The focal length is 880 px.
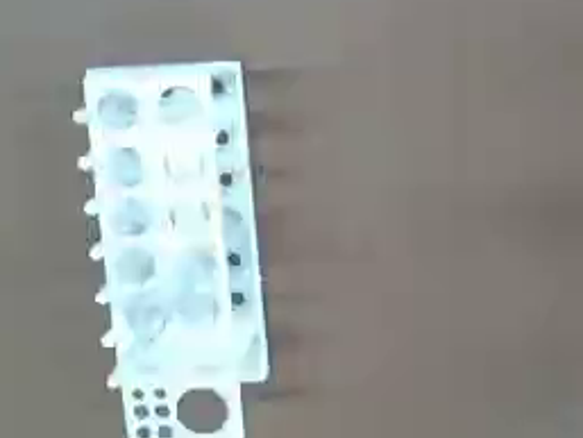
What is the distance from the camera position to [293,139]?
58.8 centimetres

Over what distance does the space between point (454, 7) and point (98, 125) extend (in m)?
0.231

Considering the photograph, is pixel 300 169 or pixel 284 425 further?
pixel 284 425

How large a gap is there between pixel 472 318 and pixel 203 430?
0.637 ft

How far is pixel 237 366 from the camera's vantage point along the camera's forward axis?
535mm

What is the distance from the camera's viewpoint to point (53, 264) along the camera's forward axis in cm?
63.1

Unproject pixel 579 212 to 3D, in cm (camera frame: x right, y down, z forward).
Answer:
(19.4, -0.5, 57.3)

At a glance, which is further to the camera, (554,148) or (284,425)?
(284,425)

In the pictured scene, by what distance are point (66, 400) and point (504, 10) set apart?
0.408 metres

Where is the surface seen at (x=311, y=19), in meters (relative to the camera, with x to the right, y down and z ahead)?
(0.014, -0.129, 0.567)

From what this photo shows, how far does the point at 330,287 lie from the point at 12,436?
25.7 cm

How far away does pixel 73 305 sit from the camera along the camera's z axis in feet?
2.089

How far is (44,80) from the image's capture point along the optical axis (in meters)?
0.601

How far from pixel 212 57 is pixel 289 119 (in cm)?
6.3

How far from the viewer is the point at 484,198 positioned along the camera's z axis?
0.580 m

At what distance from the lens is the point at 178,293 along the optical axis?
20.77 inches

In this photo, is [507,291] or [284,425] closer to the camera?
[507,291]

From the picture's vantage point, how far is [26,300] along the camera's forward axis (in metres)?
0.640

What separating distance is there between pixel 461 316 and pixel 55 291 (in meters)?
0.281

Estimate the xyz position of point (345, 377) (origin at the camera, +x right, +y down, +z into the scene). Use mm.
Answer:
(40, 111, 624)

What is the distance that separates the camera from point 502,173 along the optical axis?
574mm
